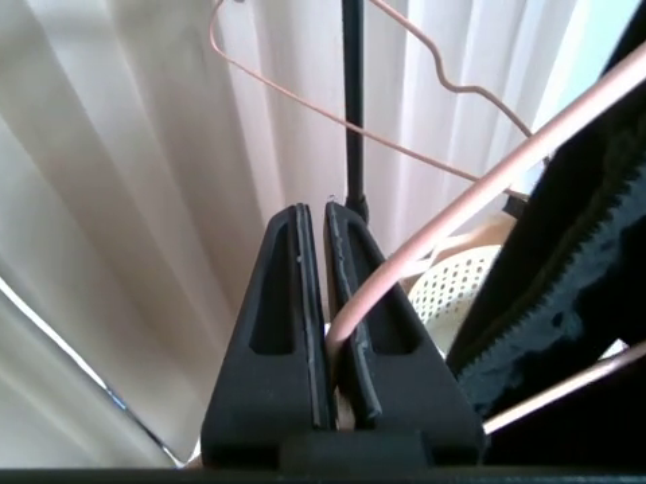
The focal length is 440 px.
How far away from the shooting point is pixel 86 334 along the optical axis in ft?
2.229

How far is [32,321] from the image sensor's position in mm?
599

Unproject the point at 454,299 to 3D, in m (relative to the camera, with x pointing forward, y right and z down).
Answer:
(1.251, 0.357, 0.158)

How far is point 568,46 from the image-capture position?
3.320ft

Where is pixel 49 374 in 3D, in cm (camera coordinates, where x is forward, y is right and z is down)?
(67.6, -44.8, 21.7)

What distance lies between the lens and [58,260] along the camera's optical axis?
581 millimetres

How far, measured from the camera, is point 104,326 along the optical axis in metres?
0.705

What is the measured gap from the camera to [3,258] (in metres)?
0.521

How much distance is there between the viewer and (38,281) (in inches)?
22.47

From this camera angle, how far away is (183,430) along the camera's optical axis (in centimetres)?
104.8

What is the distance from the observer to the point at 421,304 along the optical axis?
1.199 metres

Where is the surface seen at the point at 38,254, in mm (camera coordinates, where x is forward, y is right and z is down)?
(553, -381, 17)
